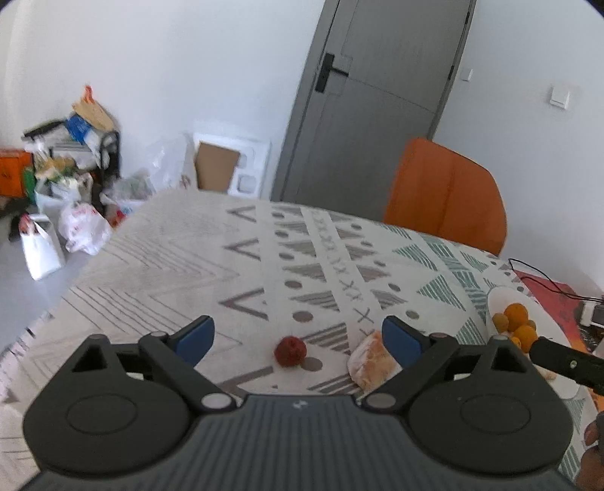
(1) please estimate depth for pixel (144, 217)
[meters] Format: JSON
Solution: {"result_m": 0.317}
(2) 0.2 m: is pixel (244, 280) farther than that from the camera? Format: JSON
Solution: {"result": true}
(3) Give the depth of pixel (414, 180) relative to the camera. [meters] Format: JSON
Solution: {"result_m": 0.655}
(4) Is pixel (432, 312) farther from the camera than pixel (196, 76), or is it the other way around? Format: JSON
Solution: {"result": "pixel (196, 76)"}
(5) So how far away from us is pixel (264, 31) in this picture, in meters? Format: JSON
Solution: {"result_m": 1.123}
